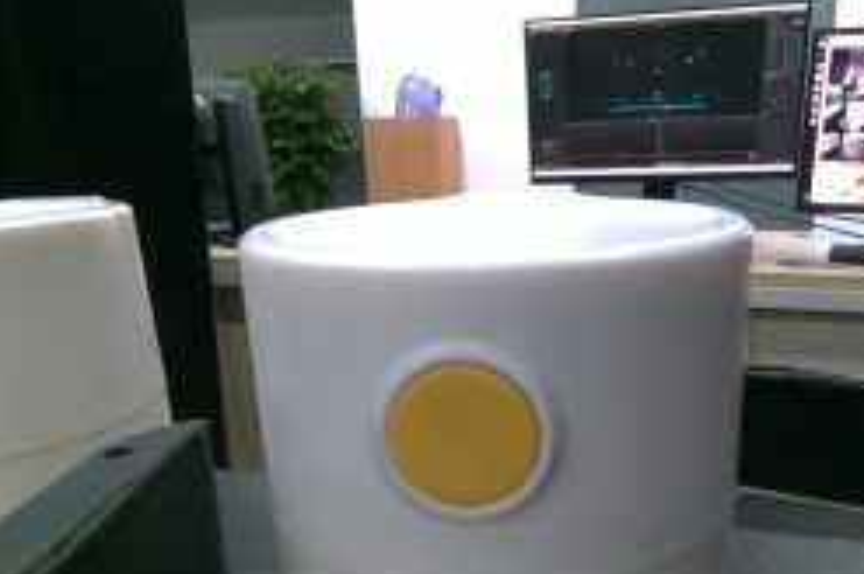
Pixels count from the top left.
Before I pick it up, is the yellow button at column 463, row 418 wider than 1 inch?
Answer: no
Looking at this photo, what's the depth of the yellow button at column 463, row 418 in inches?
Answer: 3 inches
